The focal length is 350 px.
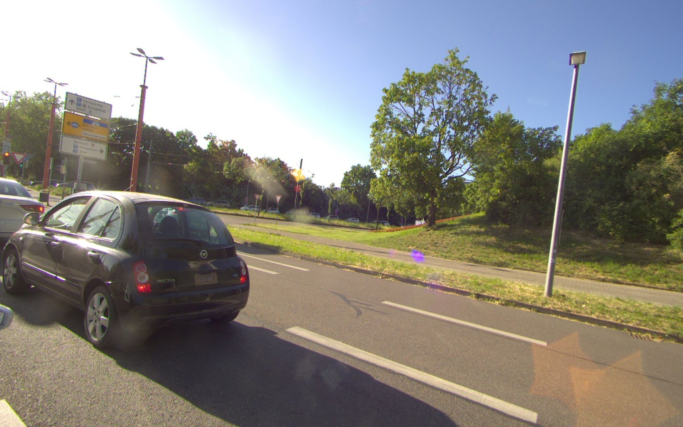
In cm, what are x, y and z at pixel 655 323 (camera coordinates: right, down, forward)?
(683, 211, 766)

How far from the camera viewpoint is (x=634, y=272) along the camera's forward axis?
14.0m

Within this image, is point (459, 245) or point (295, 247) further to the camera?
point (459, 245)

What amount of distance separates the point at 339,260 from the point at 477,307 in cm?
528

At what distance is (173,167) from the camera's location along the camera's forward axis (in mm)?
63764

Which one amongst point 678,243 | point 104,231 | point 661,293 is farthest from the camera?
point 678,243

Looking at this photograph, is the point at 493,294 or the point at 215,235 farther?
the point at 493,294

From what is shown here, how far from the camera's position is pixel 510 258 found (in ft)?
54.2

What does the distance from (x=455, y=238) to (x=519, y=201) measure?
426cm

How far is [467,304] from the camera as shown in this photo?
823 cm

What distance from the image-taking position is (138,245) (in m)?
3.43

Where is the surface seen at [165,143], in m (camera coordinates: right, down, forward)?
(-32.07, -13.73, 63.39)

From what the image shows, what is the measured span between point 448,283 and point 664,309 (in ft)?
17.3

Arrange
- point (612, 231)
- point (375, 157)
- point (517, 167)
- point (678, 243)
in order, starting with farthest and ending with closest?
point (375, 157) > point (517, 167) > point (612, 231) > point (678, 243)

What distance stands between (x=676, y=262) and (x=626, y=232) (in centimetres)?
246

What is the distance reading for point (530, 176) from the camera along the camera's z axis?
22185 mm

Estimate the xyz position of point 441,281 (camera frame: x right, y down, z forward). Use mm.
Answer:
(2890, 1648, 10322)

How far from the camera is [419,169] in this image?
830 inches

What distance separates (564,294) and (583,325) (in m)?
1.94

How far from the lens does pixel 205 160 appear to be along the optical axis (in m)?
72.6

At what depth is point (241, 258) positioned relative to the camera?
452cm

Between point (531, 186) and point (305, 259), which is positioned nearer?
point (305, 259)

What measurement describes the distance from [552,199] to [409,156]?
8.34 meters
